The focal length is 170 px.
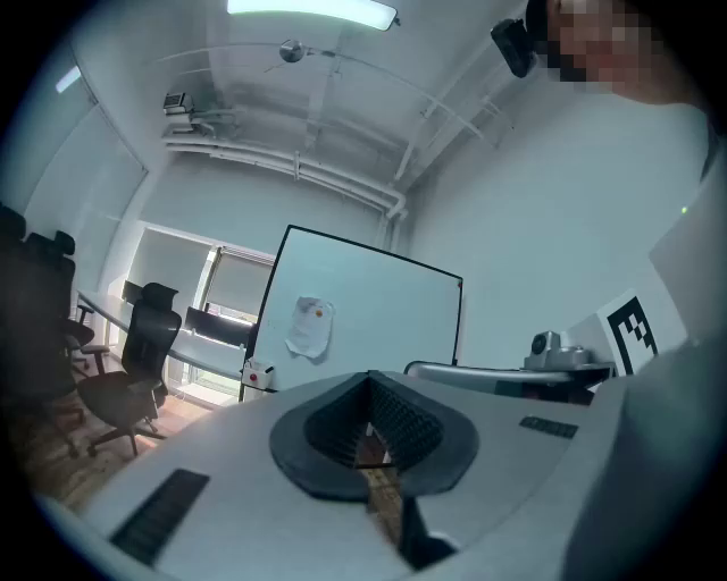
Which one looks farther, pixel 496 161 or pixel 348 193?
pixel 348 193

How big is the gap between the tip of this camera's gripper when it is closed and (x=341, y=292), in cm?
81.4

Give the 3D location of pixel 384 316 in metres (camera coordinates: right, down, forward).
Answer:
(0.109, 0.149, 0.949)

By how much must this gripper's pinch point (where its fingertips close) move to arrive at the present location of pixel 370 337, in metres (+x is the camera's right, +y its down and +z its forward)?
(0.023, 0.208, 0.800)

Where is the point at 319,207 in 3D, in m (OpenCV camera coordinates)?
(-0.563, -1.028, 1.973)

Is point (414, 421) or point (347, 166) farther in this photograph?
point (347, 166)

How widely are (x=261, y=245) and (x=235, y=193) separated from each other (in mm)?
847

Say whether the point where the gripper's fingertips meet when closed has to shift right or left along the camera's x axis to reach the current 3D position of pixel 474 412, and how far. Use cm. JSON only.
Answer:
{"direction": "right", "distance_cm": 4.3}

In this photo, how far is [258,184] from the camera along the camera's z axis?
1771mm

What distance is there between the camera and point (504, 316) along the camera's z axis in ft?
2.885

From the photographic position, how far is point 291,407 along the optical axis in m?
0.069

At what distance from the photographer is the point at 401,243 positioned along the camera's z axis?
89.21 inches

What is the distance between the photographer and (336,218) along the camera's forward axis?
2.020 metres

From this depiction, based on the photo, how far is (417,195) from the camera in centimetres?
239.9

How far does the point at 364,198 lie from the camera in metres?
2.060

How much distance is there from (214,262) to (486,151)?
3.232 meters

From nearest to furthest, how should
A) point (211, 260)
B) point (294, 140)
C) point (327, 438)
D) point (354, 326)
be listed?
point (327, 438), point (354, 326), point (211, 260), point (294, 140)

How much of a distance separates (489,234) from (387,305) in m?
0.996

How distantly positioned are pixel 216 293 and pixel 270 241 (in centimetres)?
89.3

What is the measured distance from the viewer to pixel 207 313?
136.5 cm

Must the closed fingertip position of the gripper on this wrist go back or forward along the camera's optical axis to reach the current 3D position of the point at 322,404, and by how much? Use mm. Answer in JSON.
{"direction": "back", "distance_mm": 36}

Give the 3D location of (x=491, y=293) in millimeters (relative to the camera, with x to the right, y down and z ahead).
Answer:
(856, 26, 1013)

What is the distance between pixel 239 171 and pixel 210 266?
1.301m

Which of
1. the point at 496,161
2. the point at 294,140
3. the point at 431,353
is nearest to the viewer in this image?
the point at 431,353

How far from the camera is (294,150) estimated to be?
1.502m

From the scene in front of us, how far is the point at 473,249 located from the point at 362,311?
106.0cm

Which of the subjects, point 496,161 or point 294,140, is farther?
point 294,140
